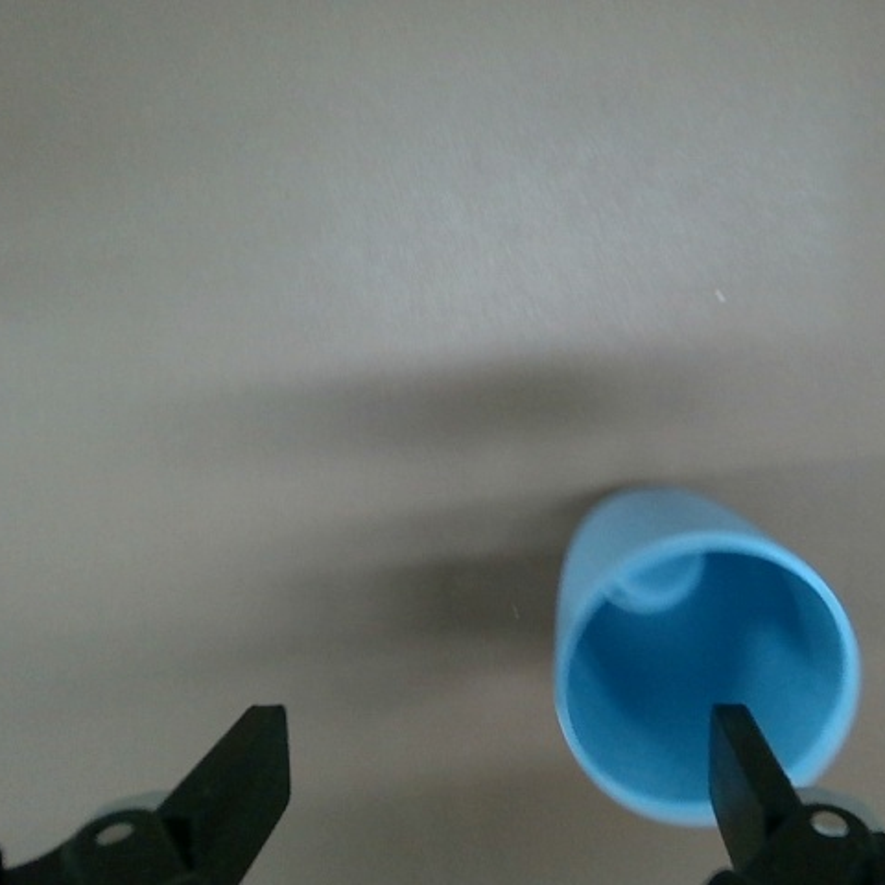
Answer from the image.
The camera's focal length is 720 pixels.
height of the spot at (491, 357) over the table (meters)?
0.000 m

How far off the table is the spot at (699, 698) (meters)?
0.045 m

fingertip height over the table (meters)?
0.120 m

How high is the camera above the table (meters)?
0.267 m

